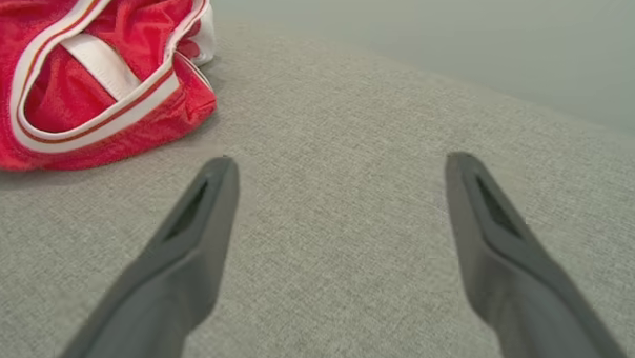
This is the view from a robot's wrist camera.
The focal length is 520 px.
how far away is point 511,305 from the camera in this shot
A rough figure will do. The depth is 8 centimetres.
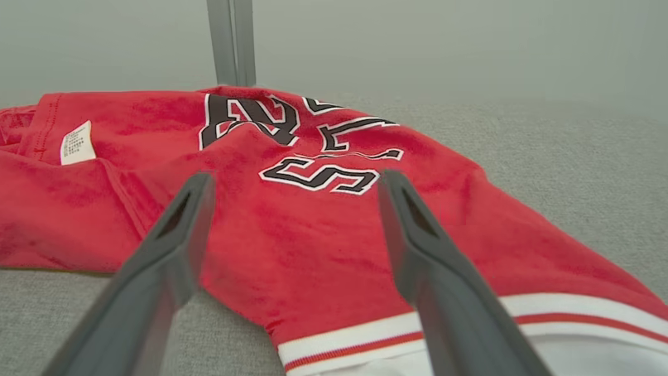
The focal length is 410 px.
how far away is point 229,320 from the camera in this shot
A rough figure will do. The depth is 22 centimetres.
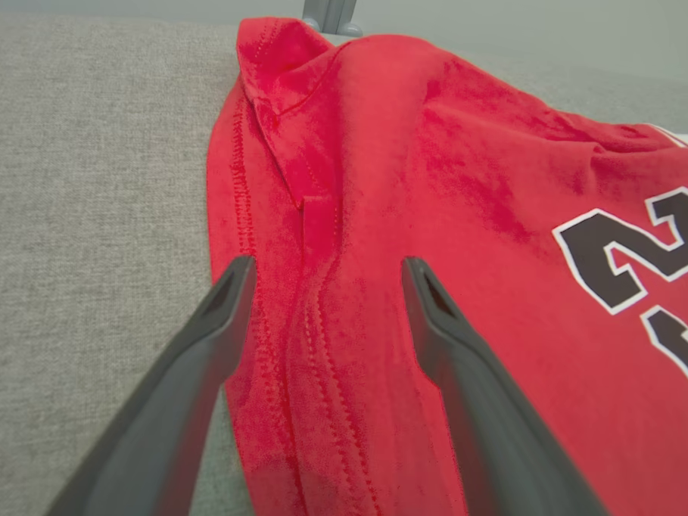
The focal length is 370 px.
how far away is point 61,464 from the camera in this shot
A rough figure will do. The depth is 9 centimetres.
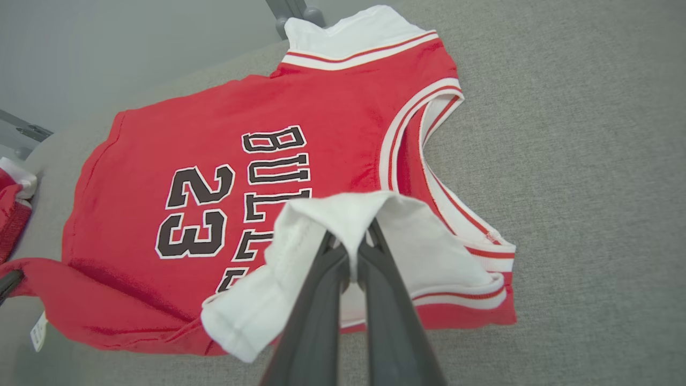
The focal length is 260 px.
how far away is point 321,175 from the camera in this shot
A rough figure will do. The depth is 22 centimetres.
